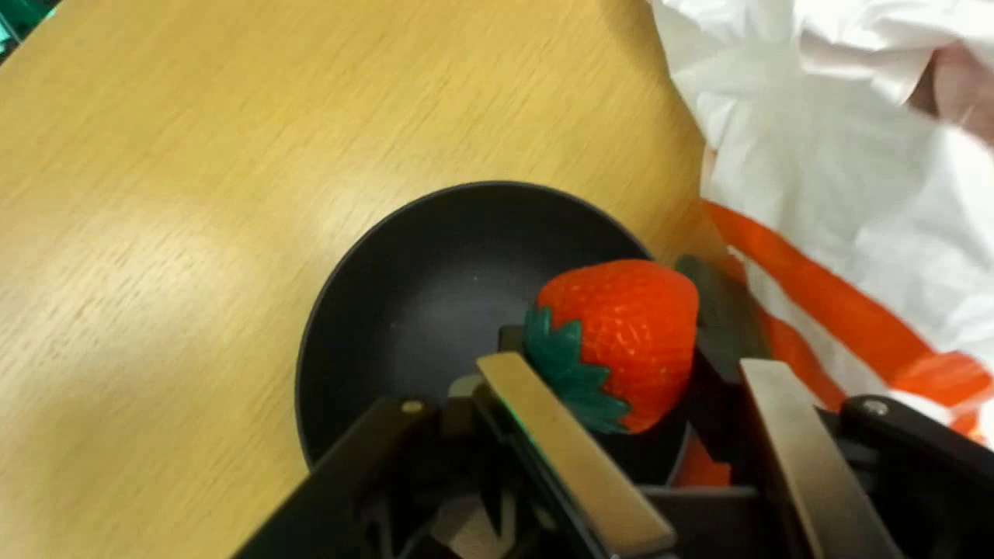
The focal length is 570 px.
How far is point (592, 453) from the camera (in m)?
0.09
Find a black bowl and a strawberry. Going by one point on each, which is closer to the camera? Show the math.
Black bowl: pixel (439, 278), depth ≈ 29.2 cm
Strawberry: pixel (612, 317), depth ≈ 14.1 cm
Compare the depths: 14.1 < 29.2
Answer: strawberry
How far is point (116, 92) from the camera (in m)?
0.28
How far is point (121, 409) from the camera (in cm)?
26.7
